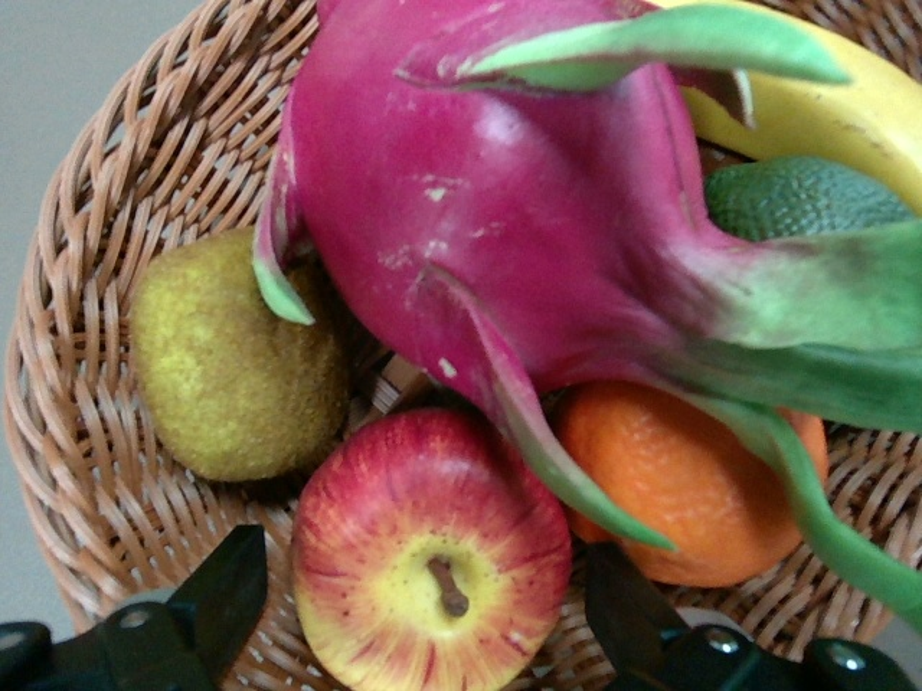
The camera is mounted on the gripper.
horizontal and vertical fingertip correction for the banana ... right 0.131 metres / up 0.131 metres
lateral move to align with the apple seen at <434, 557> ... right 0.003 metres
end effector to the banana axial ... 0.017 metres
Hand cam up/down from the gripper's centerline for the apple seen at <434, 557> ... up
